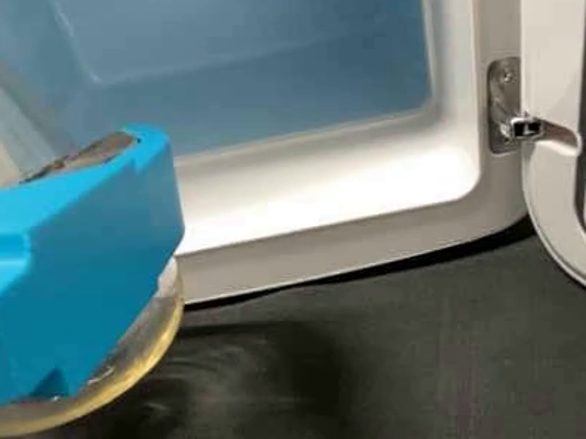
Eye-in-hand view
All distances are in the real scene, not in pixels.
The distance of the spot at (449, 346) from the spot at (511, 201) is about 6.6 cm.
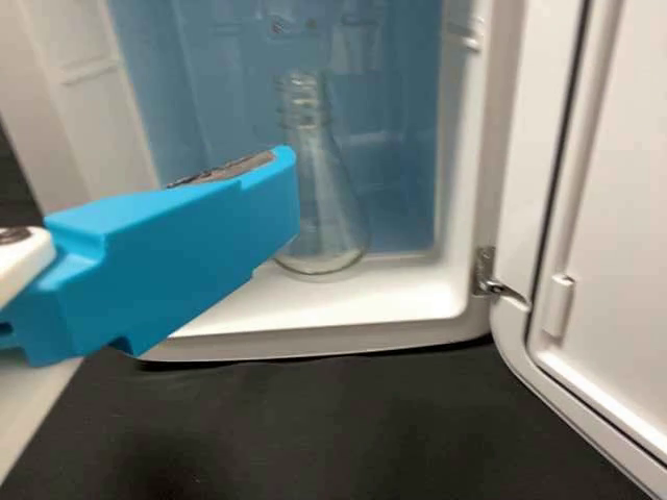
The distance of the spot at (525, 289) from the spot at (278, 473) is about 16.5 cm.
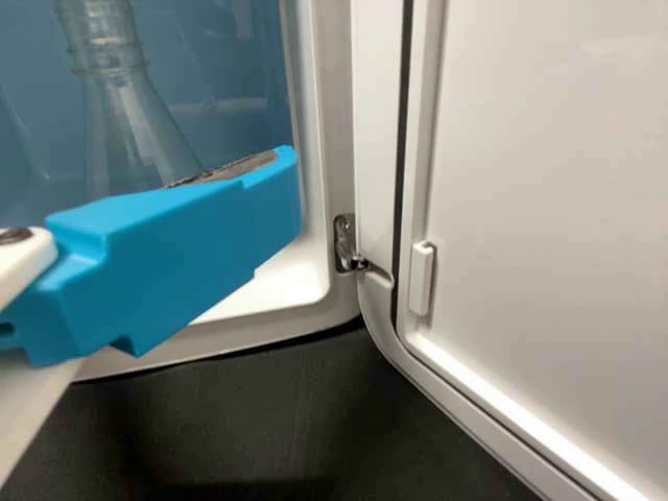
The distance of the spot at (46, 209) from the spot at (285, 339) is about 24.7 cm.
